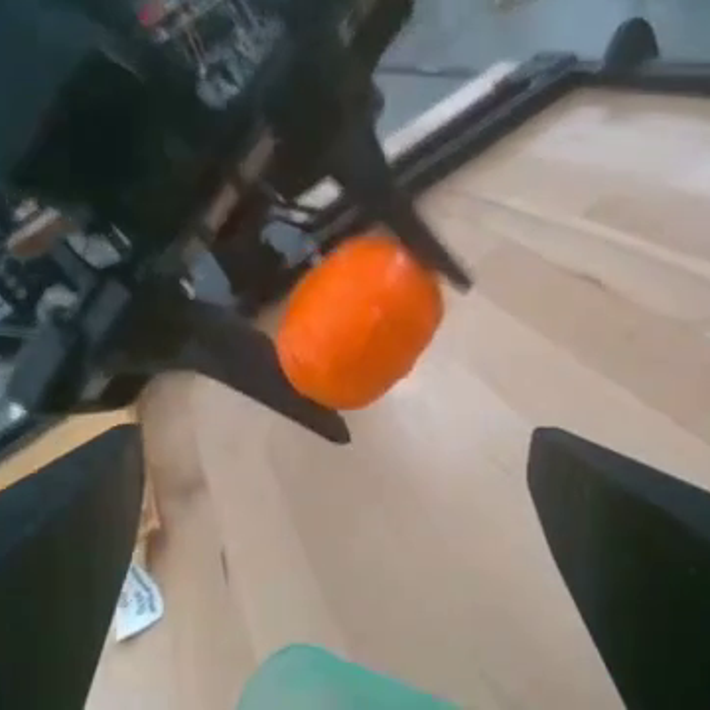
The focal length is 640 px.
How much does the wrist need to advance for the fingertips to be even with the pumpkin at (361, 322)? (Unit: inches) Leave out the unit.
3.0
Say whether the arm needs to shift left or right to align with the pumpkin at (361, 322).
right
